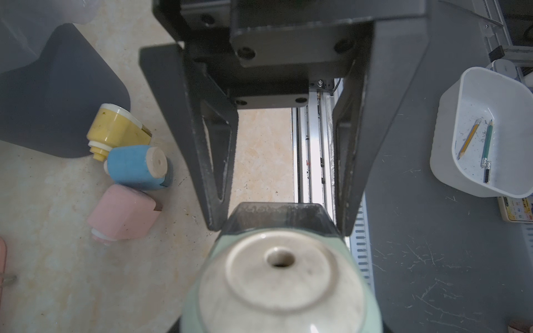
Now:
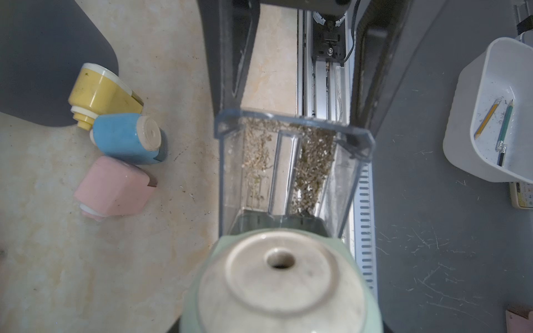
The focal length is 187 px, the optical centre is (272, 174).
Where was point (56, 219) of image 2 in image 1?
[67, 244]
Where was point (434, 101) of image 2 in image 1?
[418, 123]
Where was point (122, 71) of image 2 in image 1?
[133, 106]
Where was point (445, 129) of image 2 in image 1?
[430, 148]
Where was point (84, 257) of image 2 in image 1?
[91, 281]
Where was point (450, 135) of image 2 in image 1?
[435, 154]
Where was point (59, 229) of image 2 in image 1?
[69, 254]
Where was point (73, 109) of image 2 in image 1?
[90, 143]
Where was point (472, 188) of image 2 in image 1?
[462, 203]
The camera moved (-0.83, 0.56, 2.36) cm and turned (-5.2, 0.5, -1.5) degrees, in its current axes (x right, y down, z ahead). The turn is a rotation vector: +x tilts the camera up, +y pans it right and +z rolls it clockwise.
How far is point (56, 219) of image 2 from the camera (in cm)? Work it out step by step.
Match in image 1: (67, 244)
Lens distortion: small, but non-square pixels can throw off triangulation
Depth ≈ 30.3 cm
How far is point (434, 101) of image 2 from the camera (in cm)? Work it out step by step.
Match in image 1: (418, 123)
Lens distortion: small
Without the rotation = (418, 123) rotated by (5.2, -0.5, 1.5) degrees = (421, 109)
Shift in x = 421 - 434 = -13 px
Pixels from centre = 421 - 272 = 149 px
Depth = (focal length × move right - pixels from centre × move ahead) / shift = (187 × (-0.83) - 149 × 2.36) / (-13) = (-155.21 - 351.64) / (-13) = -506.85 / (-13) = 39.0 cm
